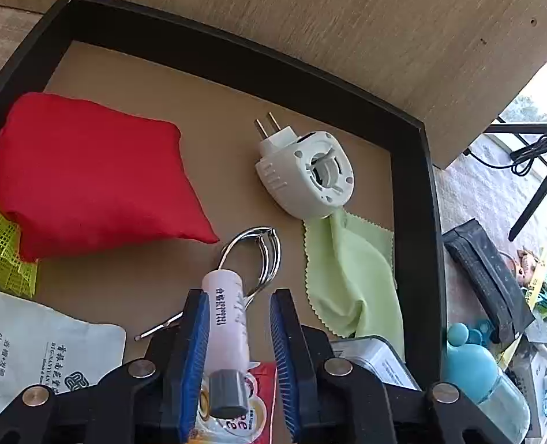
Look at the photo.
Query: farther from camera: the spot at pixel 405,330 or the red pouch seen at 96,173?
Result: The spot at pixel 405,330
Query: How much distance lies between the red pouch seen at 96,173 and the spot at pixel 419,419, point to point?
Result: Approximately 176 mm
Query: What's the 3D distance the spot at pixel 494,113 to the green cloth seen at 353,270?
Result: Approximately 252 mm
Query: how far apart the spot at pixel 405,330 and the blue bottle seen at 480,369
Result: Approximately 76 mm
